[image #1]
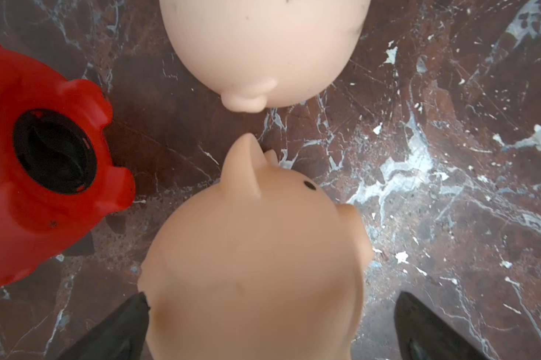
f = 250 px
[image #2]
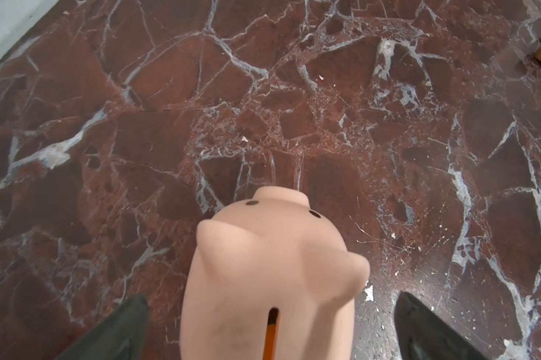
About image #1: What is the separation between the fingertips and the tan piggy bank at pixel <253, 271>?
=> The separation between the fingertips and the tan piggy bank at pixel <253, 271> measures 1.4 cm.
